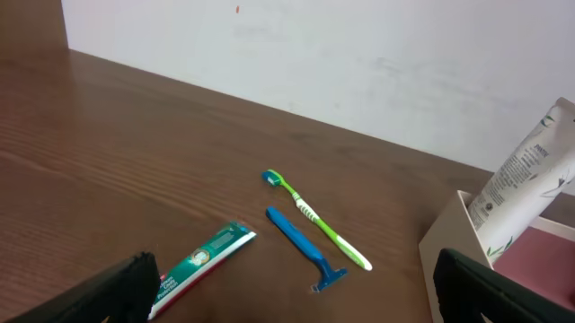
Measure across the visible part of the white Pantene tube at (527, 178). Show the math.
Physical span ≈ 5.2 cm
Endpoints: (507, 160), (552, 200)
Apparent span = √((552 − 507)² + (200 − 160)²) = 60 px
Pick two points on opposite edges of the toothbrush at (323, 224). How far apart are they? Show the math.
Physical span ≈ 18.2 cm
Endpoints: (266, 171), (371, 268)
Apparent span = √((371 − 266)² + (268 − 171)²) = 143 px
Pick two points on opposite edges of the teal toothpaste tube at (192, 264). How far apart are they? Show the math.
Physical span ≈ 2.1 cm
Endpoints: (187, 257), (202, 276)
Apparent span = √((202 − 187)² + (276 − 257)²) = 24 px
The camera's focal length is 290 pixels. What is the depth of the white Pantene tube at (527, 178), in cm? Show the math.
Distance from the camera = focal length × physical span / apparent span = 290 × 5.2 / 60 = 25.1 cm
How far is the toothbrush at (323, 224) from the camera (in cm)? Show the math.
Distance from the camera = focal length × physical span / apparent span = 290 × 18.2 / 143 = 36.9 cm
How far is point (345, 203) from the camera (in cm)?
40.6
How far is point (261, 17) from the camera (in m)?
0.532
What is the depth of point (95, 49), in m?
0.613
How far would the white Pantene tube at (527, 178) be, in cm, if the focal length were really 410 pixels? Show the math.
Distance from the camera = focal length × physical span / apparent span = 410 × 5.2 / 60 = 35.5 cm
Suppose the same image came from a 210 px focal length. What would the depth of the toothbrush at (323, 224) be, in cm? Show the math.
Distance from the camera = focal length × physical span / apparent span = 210 × 18.2 / 143 = 26.7 cm
